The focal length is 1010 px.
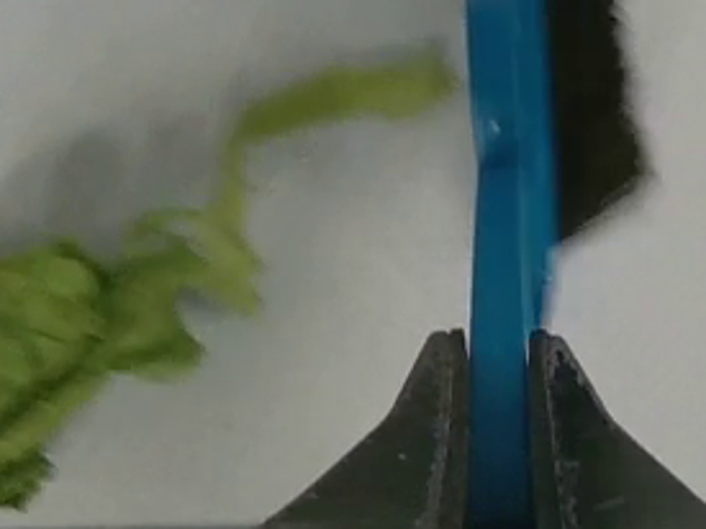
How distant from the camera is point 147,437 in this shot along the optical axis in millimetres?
260

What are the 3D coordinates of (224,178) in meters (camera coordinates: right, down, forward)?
(-0.029, -0.020, 0.234)

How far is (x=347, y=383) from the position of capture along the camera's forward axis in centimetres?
25.3

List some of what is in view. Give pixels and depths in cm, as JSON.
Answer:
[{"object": "brush", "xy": [507, 57], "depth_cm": 15.5}]

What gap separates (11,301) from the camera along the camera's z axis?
0.736 ft

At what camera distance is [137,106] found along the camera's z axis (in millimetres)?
228

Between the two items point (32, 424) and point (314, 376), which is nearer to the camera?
point (32, 424)

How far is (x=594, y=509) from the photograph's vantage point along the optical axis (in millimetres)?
81

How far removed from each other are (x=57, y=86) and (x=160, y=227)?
0.123ft

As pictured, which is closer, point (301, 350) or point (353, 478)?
point (353, 478)

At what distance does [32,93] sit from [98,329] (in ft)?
0.175

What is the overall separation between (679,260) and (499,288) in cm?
12.4

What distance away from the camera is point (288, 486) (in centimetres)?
26.5

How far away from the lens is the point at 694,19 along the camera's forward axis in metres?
0.218

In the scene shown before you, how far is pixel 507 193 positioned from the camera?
14.6 centimetres

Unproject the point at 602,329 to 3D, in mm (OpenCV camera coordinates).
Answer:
(62, 16, 247)

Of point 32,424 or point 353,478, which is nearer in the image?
point 353,478
